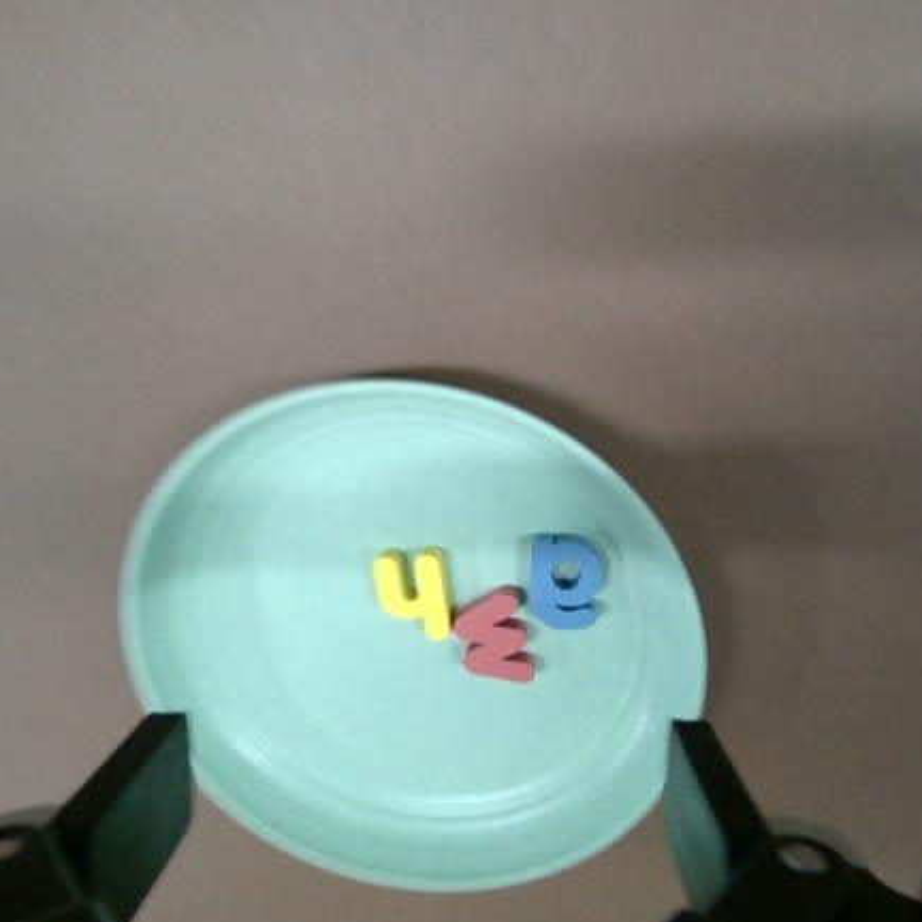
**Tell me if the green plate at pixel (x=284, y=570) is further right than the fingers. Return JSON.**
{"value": false}

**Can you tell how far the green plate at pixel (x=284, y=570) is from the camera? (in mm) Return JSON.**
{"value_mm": 299}

